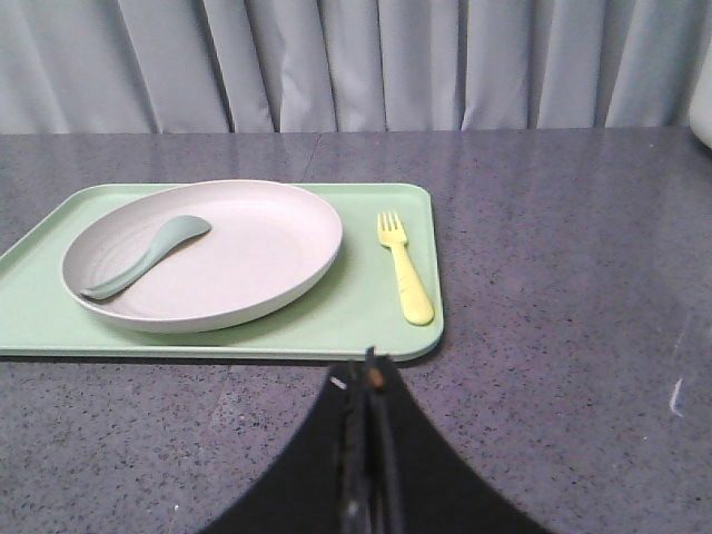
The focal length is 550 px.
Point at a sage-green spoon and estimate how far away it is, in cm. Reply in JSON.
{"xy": [179, 228], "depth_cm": 49.5}
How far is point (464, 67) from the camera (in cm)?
70.8
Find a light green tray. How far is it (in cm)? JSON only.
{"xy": [349, 314], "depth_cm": 40.6}
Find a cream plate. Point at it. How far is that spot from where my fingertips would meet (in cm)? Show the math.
Where the fingertips would meet: pixel (366, 404), depth ≈ 11.7 cm
Cream plate: pixel (273, 241), depth ≈ 50.2 cm
Ahead = object depth − fingertip depth = 50.2 − 11.7 = 38.5 cm
Right of the fingertips ≈ -7.6 cm
Down from the fingertips ≈ -4.3 cm
Distance = √(ahead² + right² + down²) = √(38.5² + (-7.6)² + (-4.3)²) = 39.5 cm
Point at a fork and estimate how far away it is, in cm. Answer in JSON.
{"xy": [416, 306], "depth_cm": 39.8}
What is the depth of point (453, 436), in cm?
31.1
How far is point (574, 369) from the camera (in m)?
0.352
